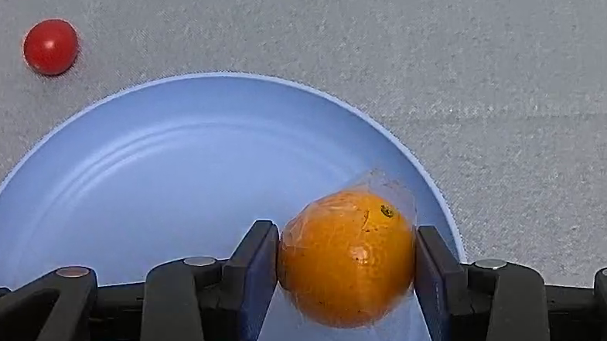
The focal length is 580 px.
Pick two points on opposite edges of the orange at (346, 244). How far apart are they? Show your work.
Actual size ≈ 3.3 cm
Opposite edges: (346, 190), (346, 327)
Size in the image = 327 − 190 = 137 px
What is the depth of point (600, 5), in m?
0.323
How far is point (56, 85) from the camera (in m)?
0.285
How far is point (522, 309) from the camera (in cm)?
8.1
